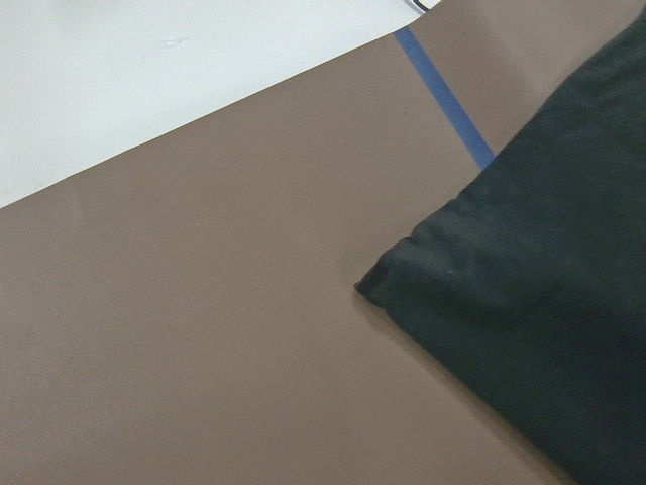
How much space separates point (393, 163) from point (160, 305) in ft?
0.503

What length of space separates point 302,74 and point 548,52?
14.8cm

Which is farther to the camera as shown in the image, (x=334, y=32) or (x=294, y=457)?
(x=334, y=32)

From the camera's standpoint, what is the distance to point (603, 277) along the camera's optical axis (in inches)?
8.60

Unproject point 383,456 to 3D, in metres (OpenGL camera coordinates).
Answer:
(0.027, -0.097, -0.216)

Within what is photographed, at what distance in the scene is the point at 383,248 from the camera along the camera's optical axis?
252mm

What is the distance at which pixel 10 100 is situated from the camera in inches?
19.08

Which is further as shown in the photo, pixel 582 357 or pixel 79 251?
pixel 79 251

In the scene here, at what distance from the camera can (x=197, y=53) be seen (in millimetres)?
463

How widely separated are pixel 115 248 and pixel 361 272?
0.149 m

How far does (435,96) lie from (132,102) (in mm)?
310

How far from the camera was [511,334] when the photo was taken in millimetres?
216

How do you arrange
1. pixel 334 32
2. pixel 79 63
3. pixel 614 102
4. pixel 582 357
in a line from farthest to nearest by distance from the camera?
pixel 79 63 > pixel 334 32 > pixel 614 102 > pixel 582 357

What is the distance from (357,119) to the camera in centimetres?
28.2

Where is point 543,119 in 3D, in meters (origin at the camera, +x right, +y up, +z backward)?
(0.120, 0.068, -0.255)

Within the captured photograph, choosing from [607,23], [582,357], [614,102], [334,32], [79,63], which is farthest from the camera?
[79,63]

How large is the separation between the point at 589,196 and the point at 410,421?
14.2 cm

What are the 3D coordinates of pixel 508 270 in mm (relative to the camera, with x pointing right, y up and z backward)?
(90, -12, -228)

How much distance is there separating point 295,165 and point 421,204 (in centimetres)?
7.8

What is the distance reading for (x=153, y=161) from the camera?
29.8 centimetres

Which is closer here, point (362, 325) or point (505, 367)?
point (505, 367)

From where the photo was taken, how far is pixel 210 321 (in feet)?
0.833

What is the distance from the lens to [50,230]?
0.293 metres
